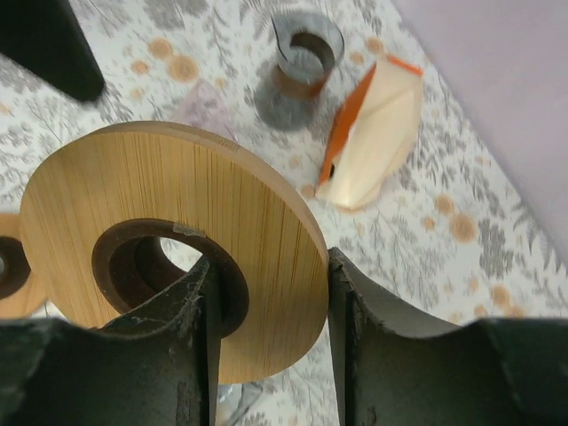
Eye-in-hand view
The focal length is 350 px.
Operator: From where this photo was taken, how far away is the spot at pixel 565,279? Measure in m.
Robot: 0.505 meters.
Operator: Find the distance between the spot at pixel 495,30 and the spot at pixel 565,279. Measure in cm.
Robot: Estimated: 36.5 centimeters.
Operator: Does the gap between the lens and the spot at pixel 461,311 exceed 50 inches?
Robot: No.
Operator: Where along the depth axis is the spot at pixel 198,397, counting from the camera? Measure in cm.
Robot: 9.0 centimeters, roughly.
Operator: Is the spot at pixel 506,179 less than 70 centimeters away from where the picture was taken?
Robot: Yes.
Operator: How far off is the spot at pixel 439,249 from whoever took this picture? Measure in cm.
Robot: It's roughly 47.7 centimeters from the lens.
